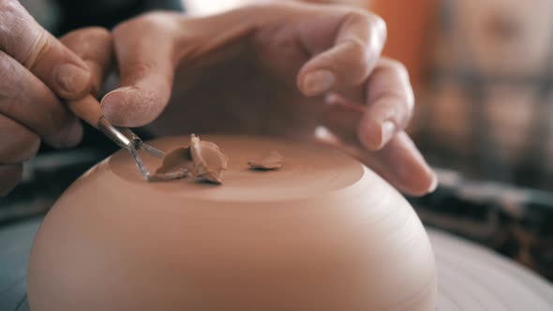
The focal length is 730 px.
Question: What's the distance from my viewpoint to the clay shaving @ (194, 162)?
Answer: Roughly 0.289 m.

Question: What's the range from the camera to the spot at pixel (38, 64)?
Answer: 0.337 m or so.

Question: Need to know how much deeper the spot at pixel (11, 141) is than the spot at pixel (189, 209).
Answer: by 0.066 m

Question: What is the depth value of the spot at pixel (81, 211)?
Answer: Depth: 0.294 m.

